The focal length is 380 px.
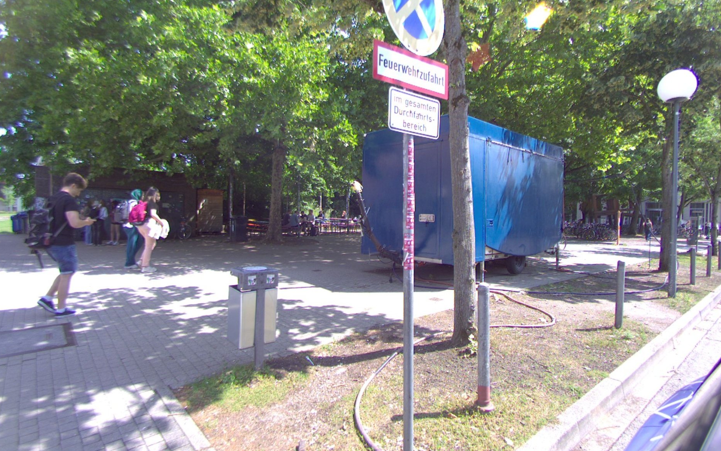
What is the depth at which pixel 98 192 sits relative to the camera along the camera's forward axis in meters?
16.8

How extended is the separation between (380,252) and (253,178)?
68.5 ft

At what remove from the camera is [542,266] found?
33.5 feet

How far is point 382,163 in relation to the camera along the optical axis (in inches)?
314

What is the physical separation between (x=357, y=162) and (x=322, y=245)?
5.60 metres

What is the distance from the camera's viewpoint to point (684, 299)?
6.47m

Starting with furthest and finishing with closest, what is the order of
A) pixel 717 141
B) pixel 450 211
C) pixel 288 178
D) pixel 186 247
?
1. pixel 288 178
2. pixel 717 141
3. pixel 186 247
4. pixel 450 211

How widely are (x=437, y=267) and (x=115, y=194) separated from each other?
15424 mm

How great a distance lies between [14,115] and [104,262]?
16.3 meters

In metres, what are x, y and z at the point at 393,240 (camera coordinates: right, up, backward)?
(0.68, -0.29, -7.78)

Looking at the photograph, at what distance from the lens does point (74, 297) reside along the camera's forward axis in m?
5.64

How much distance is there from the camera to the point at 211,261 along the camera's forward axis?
9276 mm

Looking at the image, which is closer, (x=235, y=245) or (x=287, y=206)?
(x=235, y=245)

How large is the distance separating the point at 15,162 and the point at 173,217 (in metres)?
10.5

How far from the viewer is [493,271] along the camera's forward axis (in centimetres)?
893

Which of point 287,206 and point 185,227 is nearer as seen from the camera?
point 185,227

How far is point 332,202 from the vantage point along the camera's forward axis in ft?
103

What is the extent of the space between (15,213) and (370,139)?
92.2 ft

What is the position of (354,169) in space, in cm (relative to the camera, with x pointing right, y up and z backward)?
(-14, 125, -883)

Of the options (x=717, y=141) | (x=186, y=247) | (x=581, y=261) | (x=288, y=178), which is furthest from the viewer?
(x=288, y=178)

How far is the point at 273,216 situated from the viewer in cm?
1617

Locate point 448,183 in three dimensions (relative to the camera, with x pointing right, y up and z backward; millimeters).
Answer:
(1552, 715, -6713)

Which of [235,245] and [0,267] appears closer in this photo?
[0,267]
